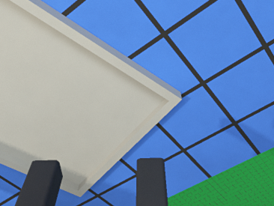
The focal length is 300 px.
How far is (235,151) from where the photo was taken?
30.6 cm

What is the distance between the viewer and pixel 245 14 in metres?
0.219

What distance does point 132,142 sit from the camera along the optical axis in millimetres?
284

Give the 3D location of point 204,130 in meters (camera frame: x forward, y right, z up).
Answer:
(0.289, 0.064, -0.026)

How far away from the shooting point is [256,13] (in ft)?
0.715

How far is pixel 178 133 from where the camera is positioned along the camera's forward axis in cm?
29.1

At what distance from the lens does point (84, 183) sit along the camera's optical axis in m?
0.321

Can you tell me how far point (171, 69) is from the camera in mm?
248

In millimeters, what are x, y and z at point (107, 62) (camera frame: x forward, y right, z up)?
(241, -23, 32)

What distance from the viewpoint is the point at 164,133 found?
0.954ft

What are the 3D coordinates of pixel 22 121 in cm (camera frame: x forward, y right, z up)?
(27.8, -10.2, -1.6)

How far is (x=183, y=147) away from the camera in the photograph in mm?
302
